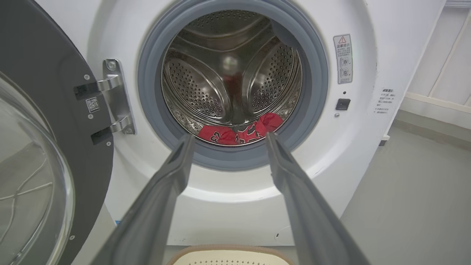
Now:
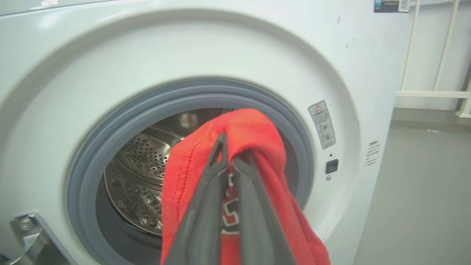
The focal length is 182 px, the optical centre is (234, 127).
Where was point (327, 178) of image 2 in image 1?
[336, 115]
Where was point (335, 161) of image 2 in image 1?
[347, 100]
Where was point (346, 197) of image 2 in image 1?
[348, 139]
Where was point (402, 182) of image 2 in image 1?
[425, 187]
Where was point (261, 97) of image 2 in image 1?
[293, 13]
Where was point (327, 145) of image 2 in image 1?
[343, 81]
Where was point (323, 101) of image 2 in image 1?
[348, 35]
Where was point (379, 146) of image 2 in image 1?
[394, 97]
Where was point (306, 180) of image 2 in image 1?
[315, 108]
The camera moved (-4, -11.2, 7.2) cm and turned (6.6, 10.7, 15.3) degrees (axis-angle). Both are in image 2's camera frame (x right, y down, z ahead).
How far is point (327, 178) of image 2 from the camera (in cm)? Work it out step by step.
Match in image 1: (336, 115)
Lens distortion: small
With the camera's turn undone = (336, 115) rotated by (-6.6, -10.7, -15.3) degrees = (291, 116)
Disparity in y = 116 - 178 = -62 px
Pixels from centre = 116 - 127 = -11 px
Depth = (focal length * move down - pixels from centre * move ahead) / disparity = (182 * (-11.2) - (-11) * 7.2) / (-62) = (-2038.4 - (-79.2)) / (-62) = -1959.2 / (-62) = 31.6 cm
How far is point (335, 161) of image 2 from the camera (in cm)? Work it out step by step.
Match in image 1: (347, 100)
Lens distortion: small
With the camera's turn undone = (347, 100) rotated by (-6.6, -10.7, -15.3) degrees = (296, 101)
Disparity in y = 101 - 161 = -60 px
Pixels from centre = 101 - 127 = -26 px
Depth = (focal length * move down - pixels from centre * move ahead) / disparity = (182 * (-11.2) - (-26) * 7.2) / (-60) = (-2038.4 - (-187.2)) / (-60) = -1851.2 / (-60) = 30.9 cm
